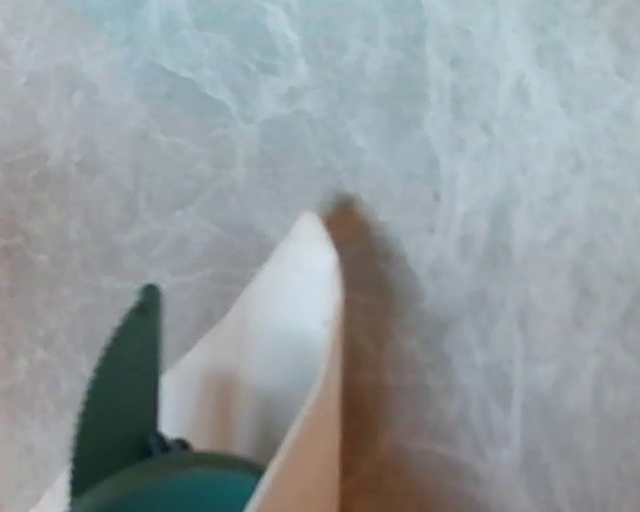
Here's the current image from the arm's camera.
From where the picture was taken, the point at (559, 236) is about 9.2 cm away.
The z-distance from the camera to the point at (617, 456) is 8.1 cm.
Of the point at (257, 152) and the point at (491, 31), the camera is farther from the point at (257, 152).
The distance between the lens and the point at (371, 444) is 10.0 cm.
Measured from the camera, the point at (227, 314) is 11.7 cm away.
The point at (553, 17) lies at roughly 9.7 cm from the camera.
